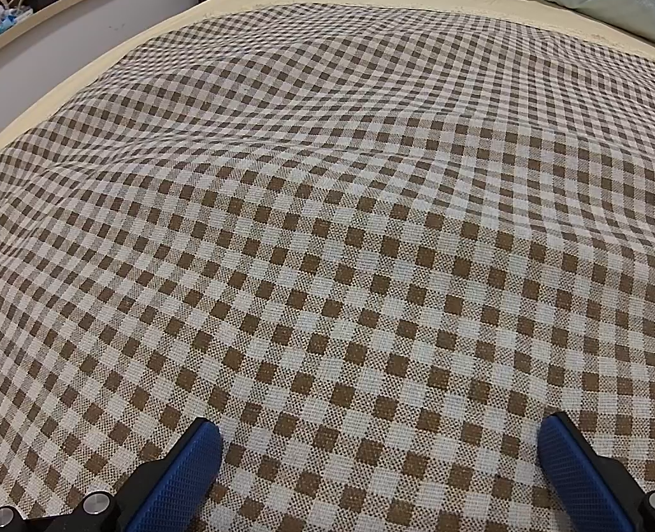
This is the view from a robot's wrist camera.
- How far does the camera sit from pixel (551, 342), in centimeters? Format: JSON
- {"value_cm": 10.5}
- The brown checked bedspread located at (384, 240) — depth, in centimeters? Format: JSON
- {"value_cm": 13.4}
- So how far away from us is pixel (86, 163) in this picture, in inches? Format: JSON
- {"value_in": 8.4}
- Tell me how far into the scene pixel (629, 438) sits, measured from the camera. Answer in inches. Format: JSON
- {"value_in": 3.1}
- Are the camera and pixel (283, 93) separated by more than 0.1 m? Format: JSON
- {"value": true}
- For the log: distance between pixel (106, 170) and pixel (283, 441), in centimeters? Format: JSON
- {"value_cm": 17.9}
